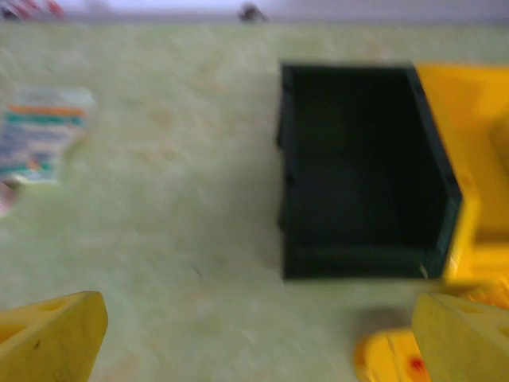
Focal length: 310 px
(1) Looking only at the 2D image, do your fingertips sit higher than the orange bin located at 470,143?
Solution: No.
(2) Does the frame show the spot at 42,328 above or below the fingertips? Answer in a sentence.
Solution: In the frame, the spot at 42,328 is below the fingertips.
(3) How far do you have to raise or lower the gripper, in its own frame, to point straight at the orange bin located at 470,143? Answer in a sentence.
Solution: You'd move 44mm down.
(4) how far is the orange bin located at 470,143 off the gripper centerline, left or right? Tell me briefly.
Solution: About 222mm to the right.
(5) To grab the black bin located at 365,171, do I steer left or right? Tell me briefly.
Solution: The black bin located at 365,171? right.
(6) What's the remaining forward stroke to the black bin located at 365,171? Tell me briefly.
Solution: Around 213mm forward.
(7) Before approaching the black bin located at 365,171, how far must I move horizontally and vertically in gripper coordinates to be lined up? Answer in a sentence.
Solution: You'd move 105mm to the right and 62mm down.
